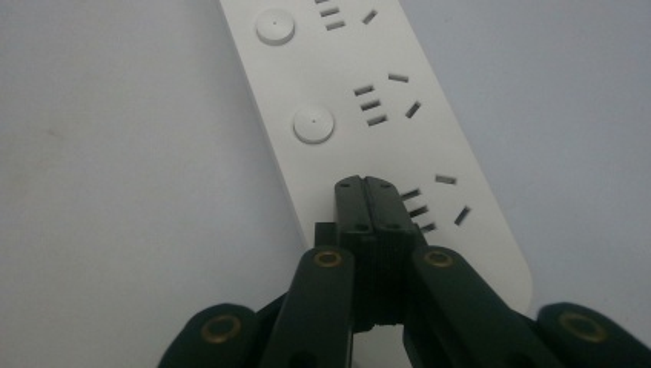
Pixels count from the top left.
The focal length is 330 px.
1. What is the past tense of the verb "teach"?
Taught
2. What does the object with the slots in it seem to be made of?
It seems to be made of plastic.
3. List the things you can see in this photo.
Power strip, gripper, plain pale surface
4. So how far away from us is the power strip at [361, 115] in this picture?
about 0.118 meters
5. How far from the camera would you say the spot at [625, 293] is?
about 0.143 meters
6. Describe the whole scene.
A white power strip with round buttons and several sets of slots lies on a plain pale surface. A dark gripper with its jaws closed reaches in from the bottom, covering part of the strip.
